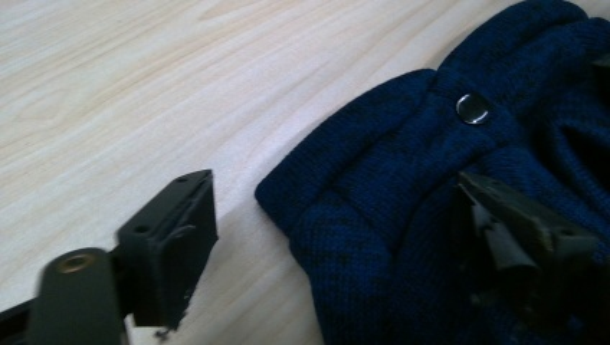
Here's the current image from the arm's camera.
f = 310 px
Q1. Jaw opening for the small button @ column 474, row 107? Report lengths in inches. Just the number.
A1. 0.4

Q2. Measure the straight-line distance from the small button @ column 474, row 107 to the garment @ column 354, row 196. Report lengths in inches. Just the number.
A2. 2.1

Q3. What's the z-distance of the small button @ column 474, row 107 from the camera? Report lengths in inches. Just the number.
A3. 4.0

